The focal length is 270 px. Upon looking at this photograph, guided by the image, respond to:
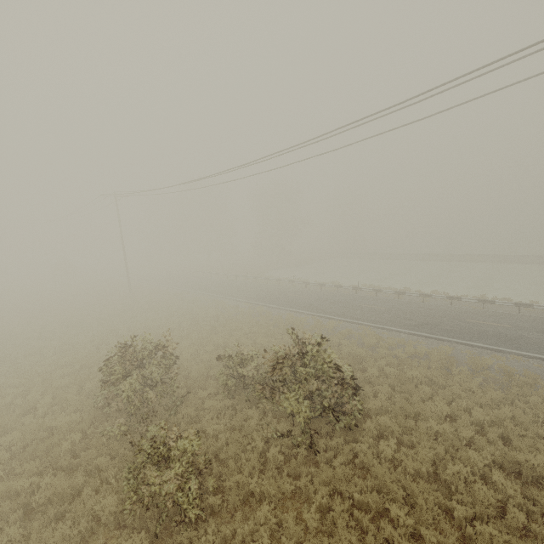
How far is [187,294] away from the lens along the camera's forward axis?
3184 centimetres

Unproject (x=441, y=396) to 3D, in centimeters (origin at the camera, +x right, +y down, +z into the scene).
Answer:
(661, 486, 1061)

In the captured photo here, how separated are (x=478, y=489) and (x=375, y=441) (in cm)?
266

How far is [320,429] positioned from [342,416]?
90 centimetres

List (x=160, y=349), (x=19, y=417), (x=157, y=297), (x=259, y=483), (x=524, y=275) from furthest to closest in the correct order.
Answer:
(x=524, y=275), (x=157, y=297), (x=19, y=417), (x=160, y=349), (x=259, y=483)

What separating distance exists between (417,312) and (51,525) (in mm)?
21292

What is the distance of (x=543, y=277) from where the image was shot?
33.5 meters

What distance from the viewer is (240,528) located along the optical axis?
6.48m

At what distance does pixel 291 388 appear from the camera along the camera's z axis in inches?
357

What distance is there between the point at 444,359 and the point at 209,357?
12056 mm

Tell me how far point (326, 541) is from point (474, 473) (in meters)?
4.75

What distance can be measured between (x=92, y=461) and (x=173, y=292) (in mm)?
25873

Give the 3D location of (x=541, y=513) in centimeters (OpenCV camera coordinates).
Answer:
(640, 575, 647)

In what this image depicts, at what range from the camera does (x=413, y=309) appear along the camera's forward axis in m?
20.7

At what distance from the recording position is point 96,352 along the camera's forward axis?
16.8 m

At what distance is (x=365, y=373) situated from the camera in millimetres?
13141

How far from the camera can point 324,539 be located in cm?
575

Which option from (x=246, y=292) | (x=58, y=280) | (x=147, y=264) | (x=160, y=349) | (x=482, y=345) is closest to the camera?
(x=160, y=349)

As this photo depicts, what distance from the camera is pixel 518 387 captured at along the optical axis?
36.7 feet

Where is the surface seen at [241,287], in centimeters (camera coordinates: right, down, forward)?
(-362, 188, 3259)

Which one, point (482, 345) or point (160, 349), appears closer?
point (160, 349)

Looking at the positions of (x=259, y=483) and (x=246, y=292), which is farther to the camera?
(x=246, y=292)

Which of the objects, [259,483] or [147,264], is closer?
[259,483]
